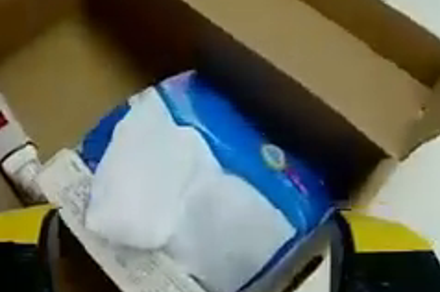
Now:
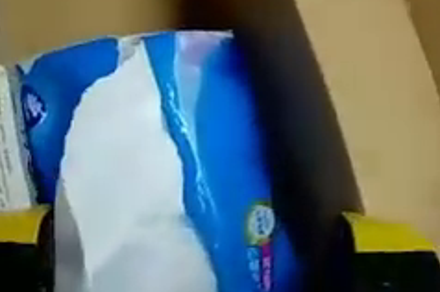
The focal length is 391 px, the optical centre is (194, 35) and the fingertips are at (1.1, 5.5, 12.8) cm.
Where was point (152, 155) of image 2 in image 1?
[178, 142]
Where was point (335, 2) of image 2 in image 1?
[255, 22]
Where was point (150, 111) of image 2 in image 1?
[167, 120]
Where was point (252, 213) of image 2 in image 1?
[264, 151]
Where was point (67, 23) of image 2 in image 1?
[85, 117]
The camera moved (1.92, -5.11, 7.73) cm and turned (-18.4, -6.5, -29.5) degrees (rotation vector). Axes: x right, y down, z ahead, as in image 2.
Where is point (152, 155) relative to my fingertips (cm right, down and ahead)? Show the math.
Match in image 1: (178, 142)
Lens distortion: small
Without the rotation = (178, 142) rotated by (18.4, 6.5, 29.5) degrees = (203, 9)
Shift in y = 9 − 155 = -146 px
Pixels from centre = 9 − 35 = -26 px
Depth = (focal length × move down − pixels from centre × move ahead) / shift = (391 × (-5.11) − (-26) × 7.73) / (-146) = (-1998.01 − (-200.98)) / (-146) = -1797.03 / (-146) = 12.3 cm
Right of the camera = (x − centre x) × depth / focal length = (152 − 194) × 12.3 / 391 = -1.3 cm
Down from the camera = (y − centre y) × depth / focal length = (155 − 35) × 12.3 / 391 = 3.8 cm
From the fingertips = (right, down, depth) − fingertips = (-1.3, 3.8, 12.3) − (1.1, 5.5, 12.8) = (-2.4, -1.7, -0.5) cm
Between the fingers? maybe
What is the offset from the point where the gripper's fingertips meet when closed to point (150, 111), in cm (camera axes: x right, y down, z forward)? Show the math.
Match in image 1: (167, 120)
Lens distortion: small
Without the rotation = (167, 120) rotated by (18.4, 6.5, 29.5) degrees = (204, -14)
Shift in y = -14 − 111 = -125 px
Pixels from centre = -14 − 35 = -49 px
Depth = (focal length × move down − pixels from centre × move ahead) / shift = (391 × (-5.11) − (-49) × 7.73) / (-125) = (-1998.01 − (-378.77)) / (-125) = -1619.24 / (-125) = 13.0 cm
Right of the camera = (x − centre x) × depth / focal length = (150 − 194) × 13.0 / 391 = -1.5 cm
Down from the camera = (y − centre y) × depth / focal length = (111 − 35) × 13.0 / 391 = 2.5 cm
From the fingertips = (right, down, depth) − fingertips = (-1.5, 2.5, 13.0) − (1.1, 5.5, 12.8) = (-2.6, -3.0, 0.2) cm
Between the fingers? no
